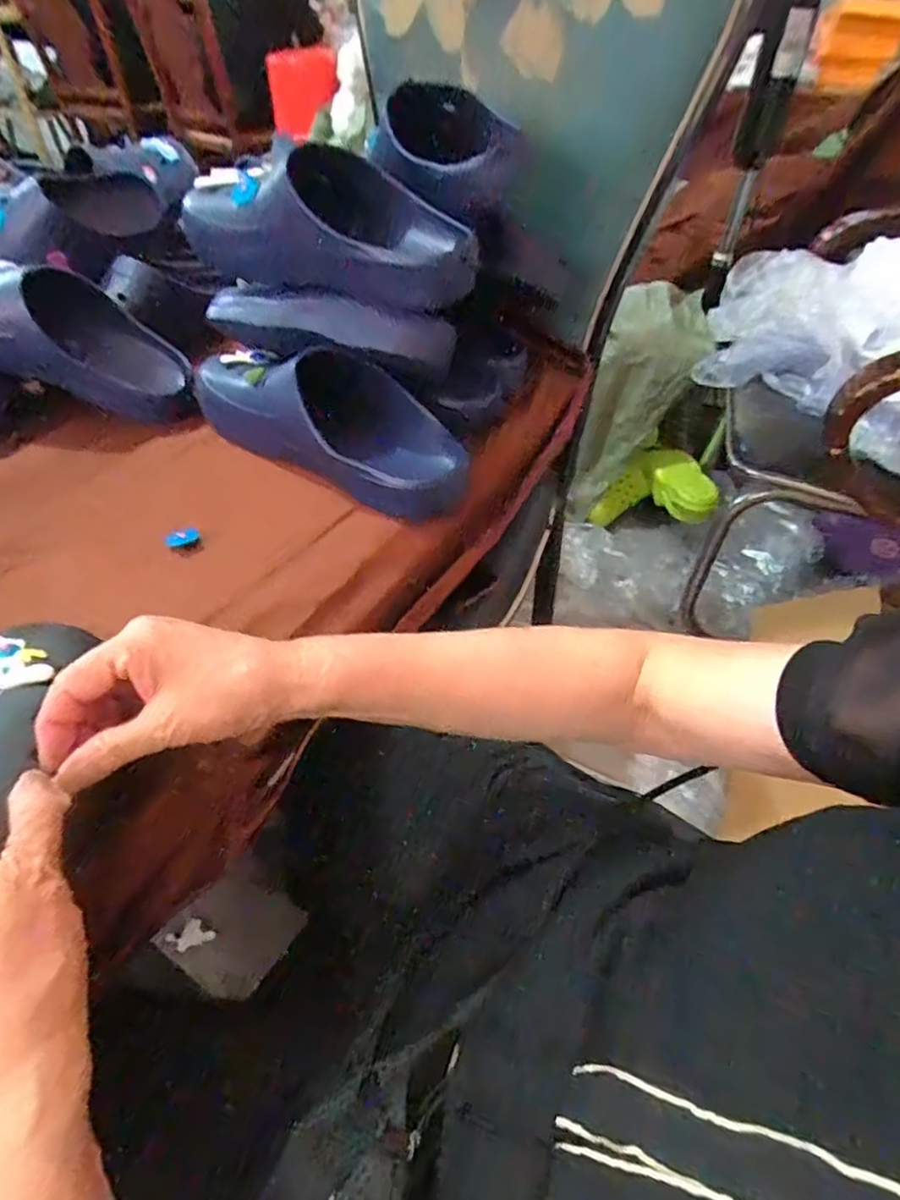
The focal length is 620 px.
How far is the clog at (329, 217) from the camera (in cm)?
53.3
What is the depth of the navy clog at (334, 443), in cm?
56.0
